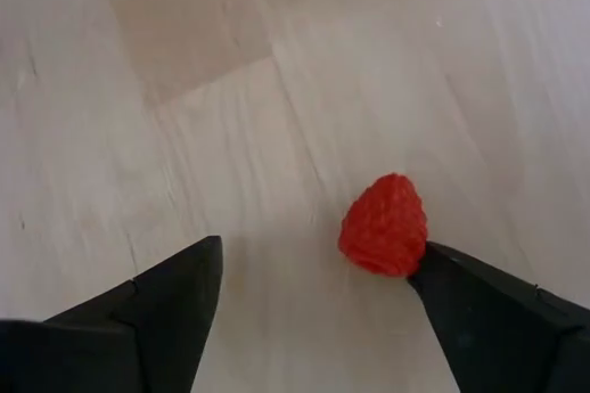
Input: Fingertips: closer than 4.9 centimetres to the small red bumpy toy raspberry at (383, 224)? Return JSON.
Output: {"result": true}
